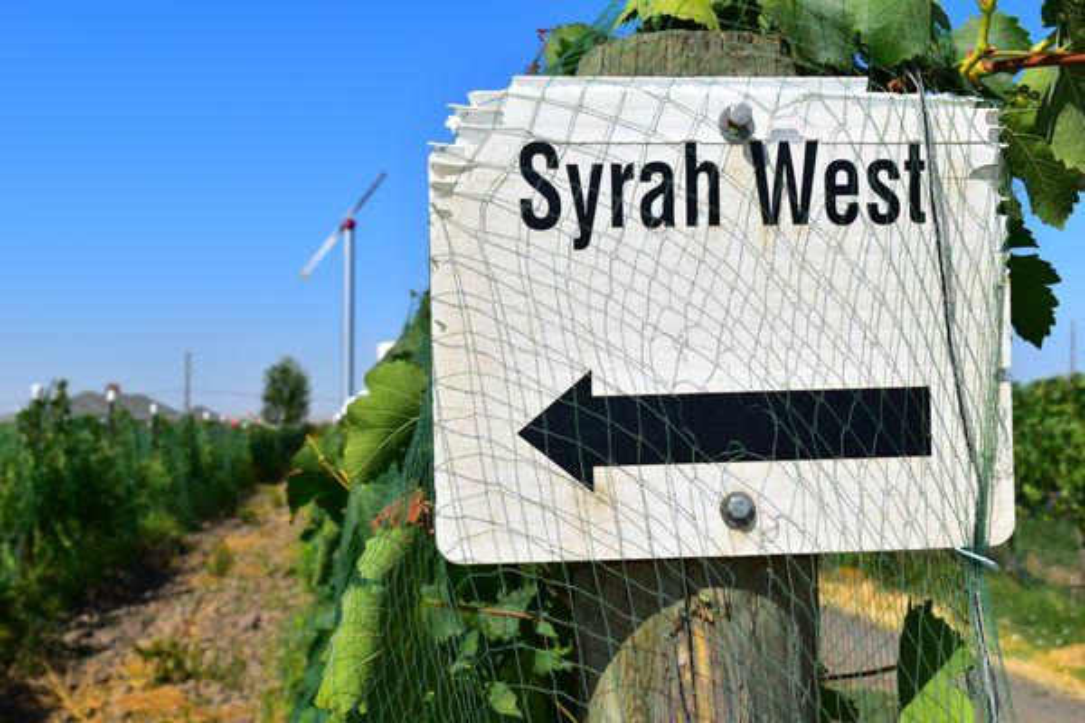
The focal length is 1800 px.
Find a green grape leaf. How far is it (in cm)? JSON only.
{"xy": [1038, 167], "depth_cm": 102.0}
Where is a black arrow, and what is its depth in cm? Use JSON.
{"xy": [729, 427], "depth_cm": 92.2}
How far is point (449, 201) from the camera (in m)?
0.925
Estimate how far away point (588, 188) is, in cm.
92.3
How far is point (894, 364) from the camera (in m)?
0.935
